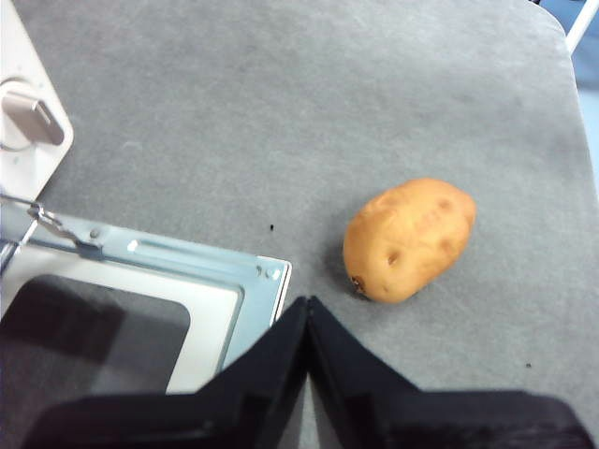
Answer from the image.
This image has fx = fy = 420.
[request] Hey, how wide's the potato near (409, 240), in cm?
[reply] The estimated width of the potato near (409, 240) is 6.0 cm.
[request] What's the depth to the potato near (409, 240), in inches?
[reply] The potato near (409, 240) sits 9.5 in from the camera.
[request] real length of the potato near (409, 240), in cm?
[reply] Along its longest axis, the potato near (409, 240) measures 9.0 cm.
